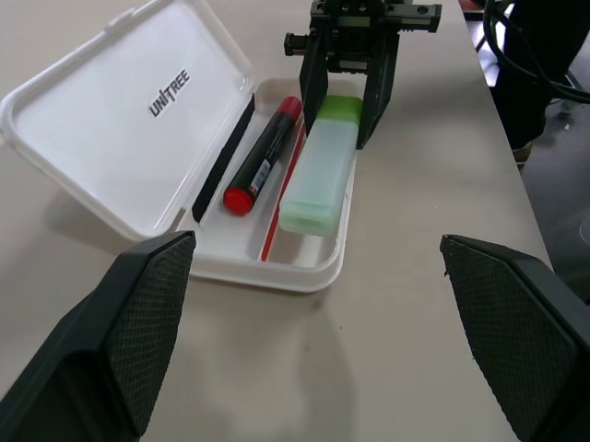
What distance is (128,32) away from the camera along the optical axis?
208 millimetres

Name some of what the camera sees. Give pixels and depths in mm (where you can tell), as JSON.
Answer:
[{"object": "stand", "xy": [544, 54]}, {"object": "red marker", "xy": [264, 157], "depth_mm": 241}]

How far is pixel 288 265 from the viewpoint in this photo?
0.19 metres

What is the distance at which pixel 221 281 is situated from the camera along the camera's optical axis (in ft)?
0.64

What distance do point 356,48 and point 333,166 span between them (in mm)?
95

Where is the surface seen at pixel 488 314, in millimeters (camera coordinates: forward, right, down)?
(80, 43, 20)

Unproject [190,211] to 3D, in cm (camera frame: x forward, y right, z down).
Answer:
(22.4, -6.4, -0.8)

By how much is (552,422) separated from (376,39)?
21.9 cm

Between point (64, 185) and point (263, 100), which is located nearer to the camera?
point (64, 185)

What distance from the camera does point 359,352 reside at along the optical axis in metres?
0.17

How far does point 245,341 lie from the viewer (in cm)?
17.6

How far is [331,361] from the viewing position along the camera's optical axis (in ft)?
0.55

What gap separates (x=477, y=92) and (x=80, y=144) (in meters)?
0.32

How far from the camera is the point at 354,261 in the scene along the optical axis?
202 millimetres

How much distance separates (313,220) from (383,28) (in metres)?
0.13

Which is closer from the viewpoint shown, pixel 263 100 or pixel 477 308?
pixel 477 308

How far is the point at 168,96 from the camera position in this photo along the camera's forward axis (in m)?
0.23

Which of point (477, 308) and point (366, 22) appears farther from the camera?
point (366, 22)
